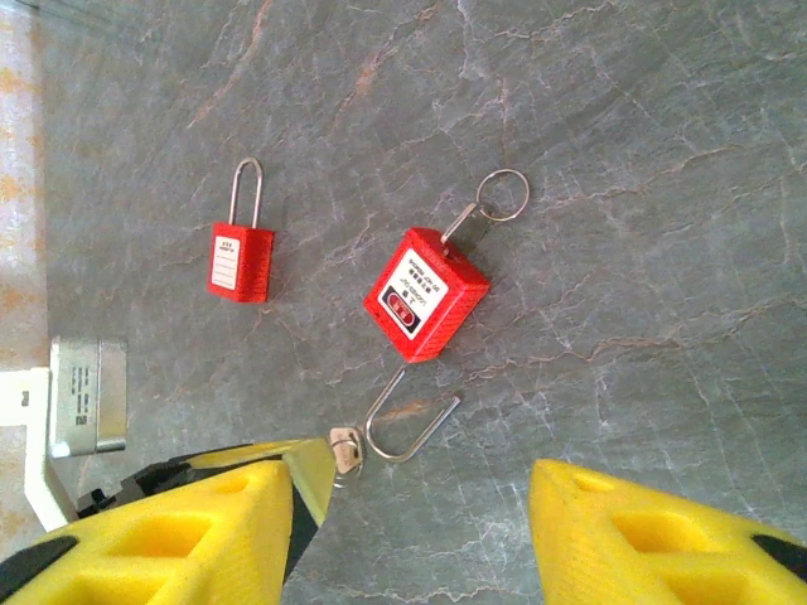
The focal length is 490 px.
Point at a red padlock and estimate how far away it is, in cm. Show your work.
Pixel: (430, 286)
Endpoints: (413, 228), (489, 286)
Size in the image = sqrt((489 - 413)^2 + (286 - 228)^2) = 96 px
True size ≈ 4.0 cm
Depth = focal length * true size / size in the image = 490 * 4.0 / 96 = 20.4 cm
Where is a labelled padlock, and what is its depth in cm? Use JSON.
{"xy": [242, 248], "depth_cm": 28.8}
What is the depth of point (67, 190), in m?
0.543
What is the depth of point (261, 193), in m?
0.305
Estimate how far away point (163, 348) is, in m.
0.396
